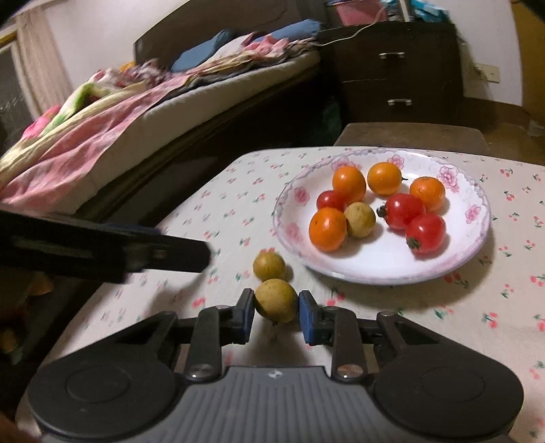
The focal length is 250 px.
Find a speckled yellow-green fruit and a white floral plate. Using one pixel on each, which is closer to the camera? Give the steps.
Speckled yellow-green fruit: at (275, 295), depth ≈ 13.4 cm
White floral plate: at (381, 259), depth ≈ 17.9 cm
Compare the depths: 13.4 < 17.9
Closer to the camera: speckled yellow-green fruit
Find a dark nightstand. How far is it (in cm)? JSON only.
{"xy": [396, 71], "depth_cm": 72.8}
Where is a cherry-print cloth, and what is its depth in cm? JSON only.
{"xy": [476, 319], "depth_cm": 12.0}
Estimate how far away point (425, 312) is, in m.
0.140
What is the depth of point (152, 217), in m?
0.334
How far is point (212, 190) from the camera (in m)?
0.357
